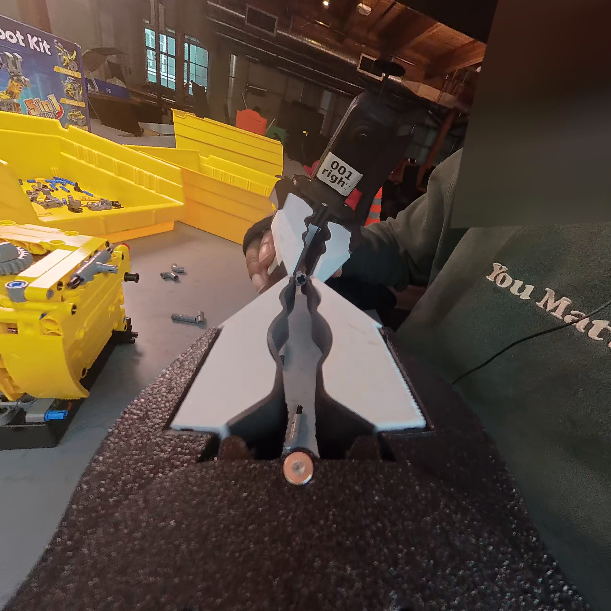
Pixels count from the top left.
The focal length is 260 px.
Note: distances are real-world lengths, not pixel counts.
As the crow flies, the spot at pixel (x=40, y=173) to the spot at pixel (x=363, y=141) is 58.9 cm.
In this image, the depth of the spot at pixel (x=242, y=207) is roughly 44.1 cm.
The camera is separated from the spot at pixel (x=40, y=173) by 46.4 cm.
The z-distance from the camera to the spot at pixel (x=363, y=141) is 22.3 cm.
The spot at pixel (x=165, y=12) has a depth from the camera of 376.7 cm.
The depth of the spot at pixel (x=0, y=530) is 12.5 cm.
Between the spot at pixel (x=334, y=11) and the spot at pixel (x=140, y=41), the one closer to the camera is the spot at pixel (x=140, y=41).
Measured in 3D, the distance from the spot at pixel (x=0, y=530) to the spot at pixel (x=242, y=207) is 42.3 cm.
